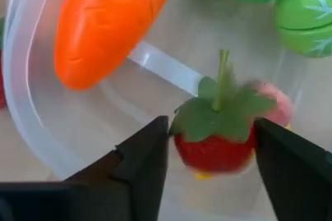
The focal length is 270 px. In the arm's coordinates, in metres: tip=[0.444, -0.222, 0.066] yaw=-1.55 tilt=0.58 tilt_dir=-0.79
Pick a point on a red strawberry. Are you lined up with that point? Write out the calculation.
Red strawberry: pixel (214, 152)
Going straight down, the gripper lands at: (211, 127)
Gap right in the picture ~ -0.007 m
Gap up in the picture ~ -0.007 m
Picture right, in the arm's axes = (cos(yaw), sin(yaw)) = (cos(-1.55), sin(-1.55)) = (0.021, -1.000)
Picture up, in the arm's axes = (-sin(yaw), cos(yaw)) = (1.000, 0.021)
Move = gap right * picture right + gap up * picture up = -0.007 * (0.021, -1.000) + (-0.007) * (1.000, 0.021) = (-0.007, 0.007) m
Target = tip + move = (0.444, -0.222) + (-0.007, 0.007) = (0.437, -0.215) m
Length of the move = sqrt((-0.007)**2 + 0.007**2) = 0.010 m
Lined up (within 0.02 m)? 0.010 < 0.02, so yes
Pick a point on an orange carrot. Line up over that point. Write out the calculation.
Orange carrot: pixel (113, 5)
Going straight down, the gripper lands at: (211, 127)
Gap right in the picture ~ -0.039 m
Gap up in the picture ~ 0.047 m
Picture right, in the arm's axes = (cos(yaw), sin(yaw)) = (cos(-1.55), sin(-1.55)) = (0.021, -1.000)
Picture up, in the arm's axes = (-sin(yaw), cos(yaw)) = (1.000, 0.021)
Move = gap right * picture right + gap up * picture up = -0.039 * (0.021, -1.000) + 0.047 * (1.000, 0.021) = (0.046, 0.040) m
Target = tip + move = (0.444, -0.222) + (0.046, 0.040) = (0.490, -0.182) m
Length of the move = sqrt(0.046**2 + 0.040**2) = 0.061 m
Lined up already (within 0.02 m)? 0.061 >= 0.02, so no
